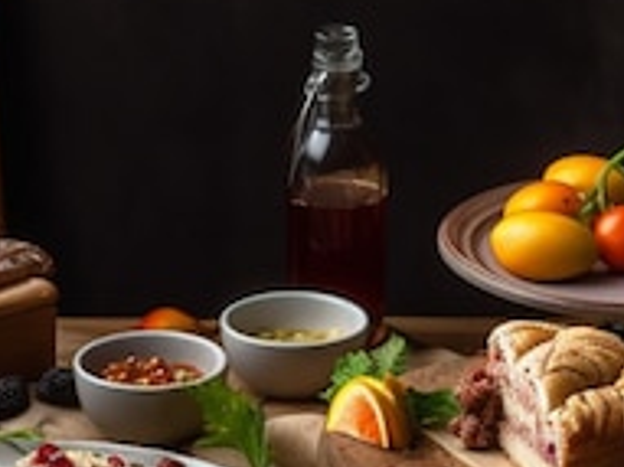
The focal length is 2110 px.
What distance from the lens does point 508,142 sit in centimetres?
362

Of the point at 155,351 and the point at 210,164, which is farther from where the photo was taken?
the point at 210,164

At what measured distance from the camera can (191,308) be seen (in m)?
3.76

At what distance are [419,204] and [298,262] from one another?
98 centimetres

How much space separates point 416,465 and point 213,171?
1.51 metres

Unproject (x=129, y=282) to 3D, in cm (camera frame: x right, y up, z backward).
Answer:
(-32, -9, -375)

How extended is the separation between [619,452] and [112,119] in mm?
1726

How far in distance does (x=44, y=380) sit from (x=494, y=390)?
1.92 ft

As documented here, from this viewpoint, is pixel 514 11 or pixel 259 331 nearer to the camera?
pixel 259 331

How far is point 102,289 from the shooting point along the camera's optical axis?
376 centimetres

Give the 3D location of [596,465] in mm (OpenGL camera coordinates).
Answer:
(283, -231, -2077)

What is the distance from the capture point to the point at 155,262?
372 cm

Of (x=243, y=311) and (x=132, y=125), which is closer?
(x=243, y=311)

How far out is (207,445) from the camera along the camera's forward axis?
2.35 meters

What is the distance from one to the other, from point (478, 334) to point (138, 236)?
108cm

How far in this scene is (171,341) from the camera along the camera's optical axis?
2.54 metres

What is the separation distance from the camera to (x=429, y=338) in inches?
109

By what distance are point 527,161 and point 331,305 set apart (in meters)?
1.10

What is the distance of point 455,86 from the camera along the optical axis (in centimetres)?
359

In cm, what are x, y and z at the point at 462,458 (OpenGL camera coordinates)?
(16, -24, -224)

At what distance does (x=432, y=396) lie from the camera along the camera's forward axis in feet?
7.62
